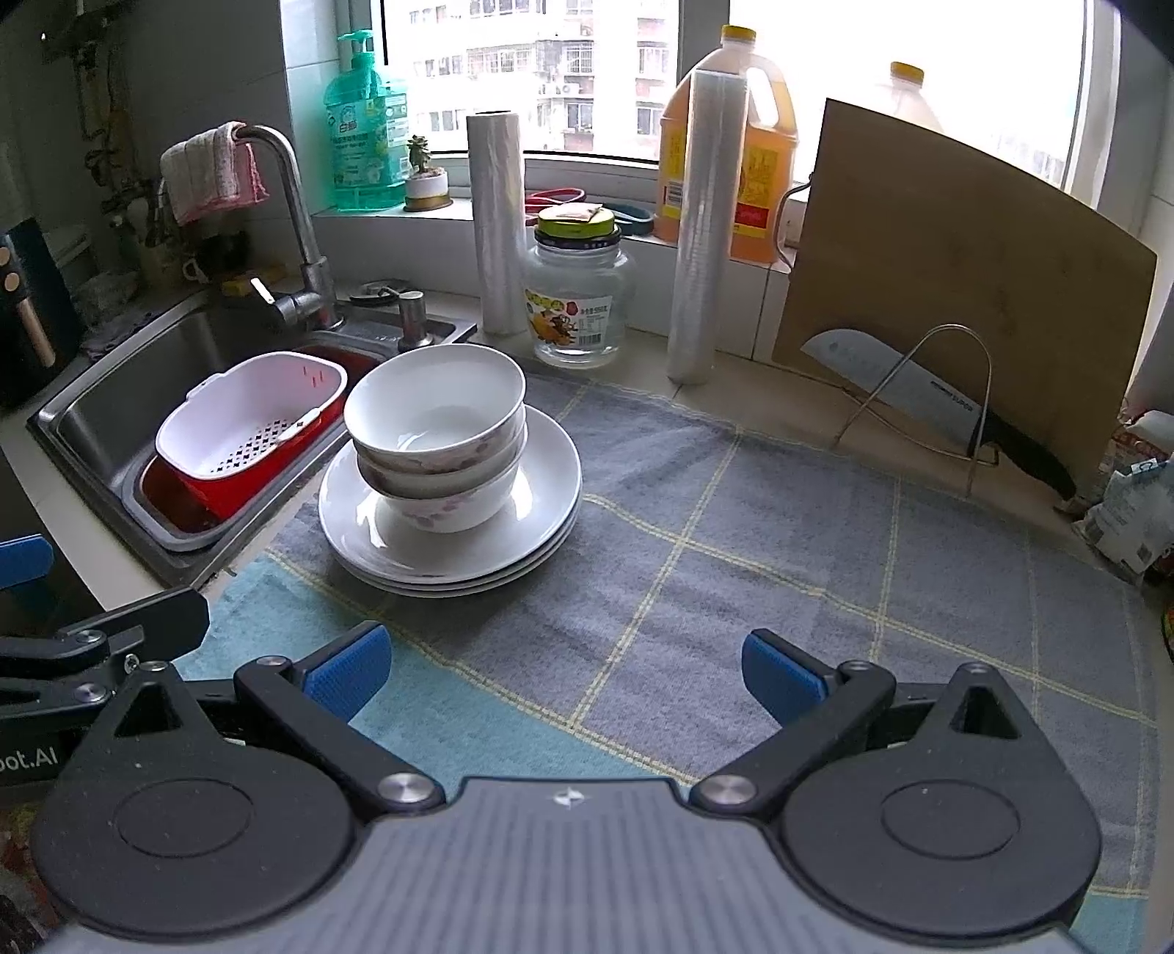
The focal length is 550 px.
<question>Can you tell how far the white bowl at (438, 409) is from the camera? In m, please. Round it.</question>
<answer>0.35 m</answer>
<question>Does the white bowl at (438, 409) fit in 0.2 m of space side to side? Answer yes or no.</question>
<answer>yes</answer>
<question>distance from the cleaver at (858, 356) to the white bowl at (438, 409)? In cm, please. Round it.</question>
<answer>35 cm</answer>
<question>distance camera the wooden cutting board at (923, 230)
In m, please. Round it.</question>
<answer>0.34 m</answer>
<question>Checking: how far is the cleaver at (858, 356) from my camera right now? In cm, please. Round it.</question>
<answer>41 cm</answer>
